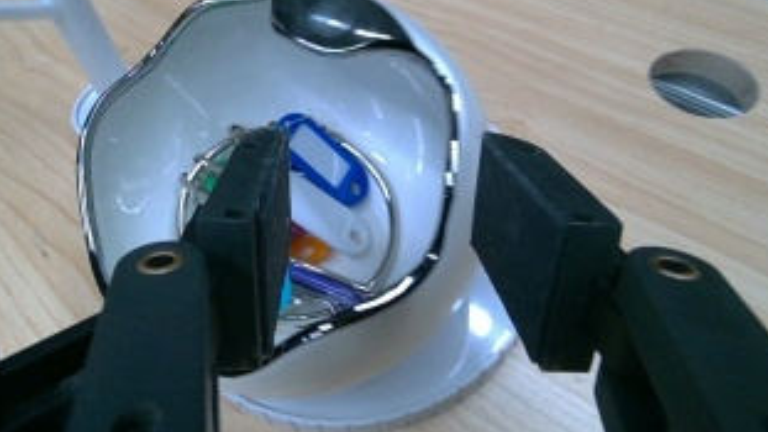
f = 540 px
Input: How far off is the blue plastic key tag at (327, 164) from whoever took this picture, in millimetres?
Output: approximately 217mm
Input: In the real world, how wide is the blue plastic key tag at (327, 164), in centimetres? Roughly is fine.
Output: approximately 2cm
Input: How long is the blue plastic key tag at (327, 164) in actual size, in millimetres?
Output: approximately 45mm
